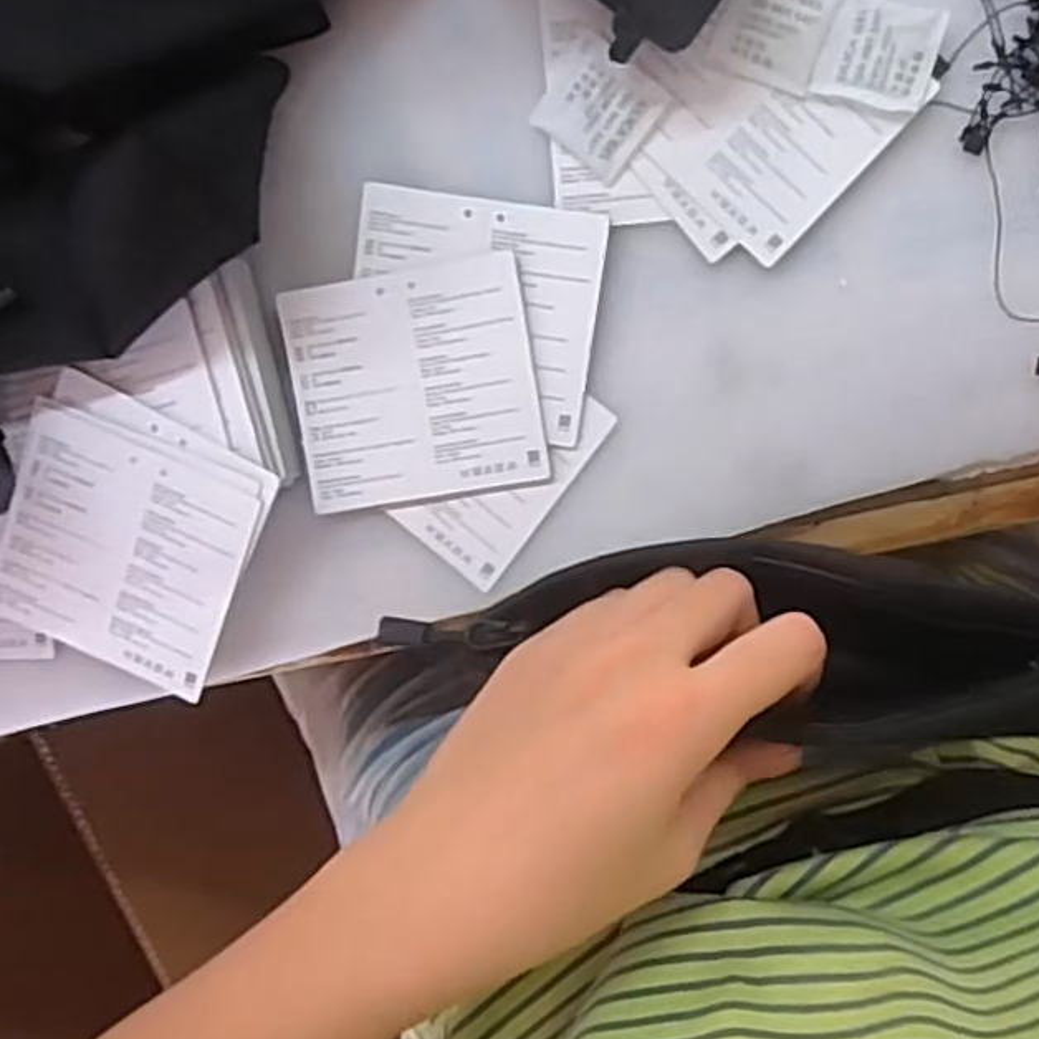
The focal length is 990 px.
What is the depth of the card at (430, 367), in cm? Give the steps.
Edge pixels: (295, 406), (534, 365)
True span: about 9.7 cm
Apparent span = sqrt((534 - 295)^2 + (406 - 365)^2) = 242 px
Depth = focal length * true span / apparent span = 990 * 9.7 / 242 = 39.7 cm
